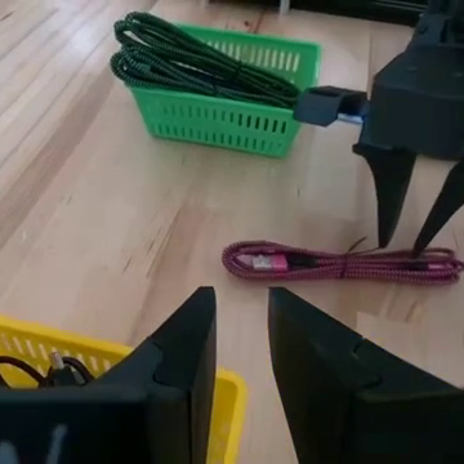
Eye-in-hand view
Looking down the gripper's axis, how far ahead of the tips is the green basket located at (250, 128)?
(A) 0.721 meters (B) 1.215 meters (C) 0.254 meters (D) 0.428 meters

C

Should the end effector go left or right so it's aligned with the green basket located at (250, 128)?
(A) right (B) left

A

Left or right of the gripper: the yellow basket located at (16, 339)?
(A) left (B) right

A

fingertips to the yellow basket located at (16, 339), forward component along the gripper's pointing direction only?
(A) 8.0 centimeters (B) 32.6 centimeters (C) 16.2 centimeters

A

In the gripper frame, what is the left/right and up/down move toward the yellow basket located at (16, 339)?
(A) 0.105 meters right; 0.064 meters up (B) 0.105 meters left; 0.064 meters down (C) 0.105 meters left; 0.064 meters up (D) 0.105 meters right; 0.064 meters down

B

